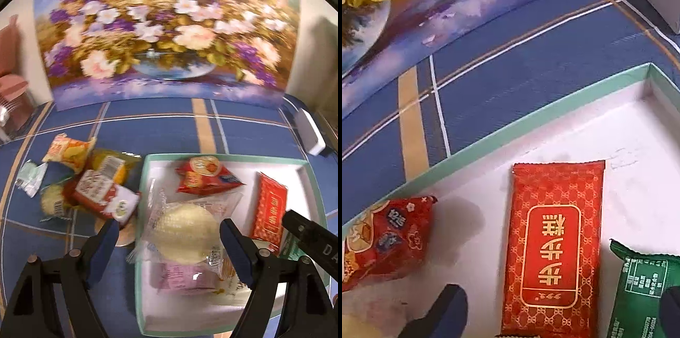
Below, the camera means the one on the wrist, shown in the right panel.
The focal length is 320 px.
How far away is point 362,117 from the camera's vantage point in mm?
343

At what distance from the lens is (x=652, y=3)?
244 mm

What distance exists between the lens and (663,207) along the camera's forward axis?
168 millimetres

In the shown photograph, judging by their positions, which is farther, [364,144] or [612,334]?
[364,144]

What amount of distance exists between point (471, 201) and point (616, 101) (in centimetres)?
12.3

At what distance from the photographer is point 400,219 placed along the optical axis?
20.4 centimetres

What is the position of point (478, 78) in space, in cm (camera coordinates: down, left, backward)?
(-8.4, 3.1, -28.4)

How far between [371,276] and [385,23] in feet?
0.841

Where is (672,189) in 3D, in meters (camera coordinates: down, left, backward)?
(0.011, -0.096, -0.171)

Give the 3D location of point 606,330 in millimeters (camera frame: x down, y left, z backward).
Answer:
(84, -48, -143)

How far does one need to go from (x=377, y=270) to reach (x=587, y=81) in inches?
7.85

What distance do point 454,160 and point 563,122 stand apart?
7.8 centimetres

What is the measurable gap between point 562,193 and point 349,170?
0.786 feet

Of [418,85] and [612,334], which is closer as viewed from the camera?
[612,334]

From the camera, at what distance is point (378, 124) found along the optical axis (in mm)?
320

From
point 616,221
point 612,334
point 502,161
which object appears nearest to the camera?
point 612,334

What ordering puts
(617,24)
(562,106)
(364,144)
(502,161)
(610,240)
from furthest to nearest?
(364,144), (617,24), (502,161), (562,106), (610,240)

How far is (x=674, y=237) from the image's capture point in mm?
158

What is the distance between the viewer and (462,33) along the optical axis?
0.327 meters

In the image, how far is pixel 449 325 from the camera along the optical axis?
9.2cm

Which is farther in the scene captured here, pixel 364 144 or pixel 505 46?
pixel 364 144

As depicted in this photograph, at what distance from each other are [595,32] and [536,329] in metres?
0.239

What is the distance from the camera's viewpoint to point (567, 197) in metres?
0.187
